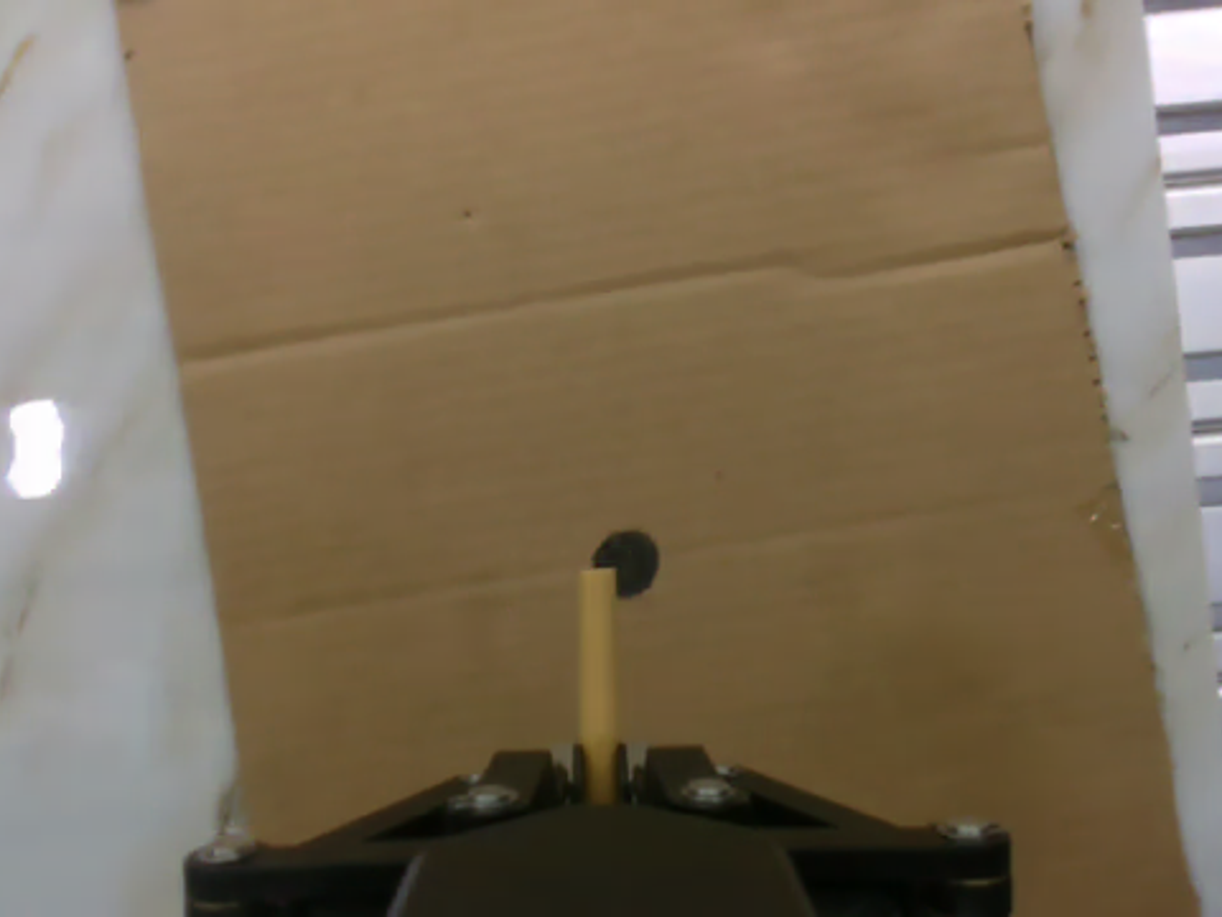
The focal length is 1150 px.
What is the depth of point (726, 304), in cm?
36.6
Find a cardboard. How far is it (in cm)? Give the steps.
Location: (619, 266)
Edges: (194, 458), (1108, 458)
Apparent span = 1108 - 194 = 914 px
Real span ≈ 29.1 cm
Depth = focal length × real span / apparent span = 1150 × 29.1 / 914 = 36.6 cm
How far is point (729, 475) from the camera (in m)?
0.36
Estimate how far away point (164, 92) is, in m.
0.38
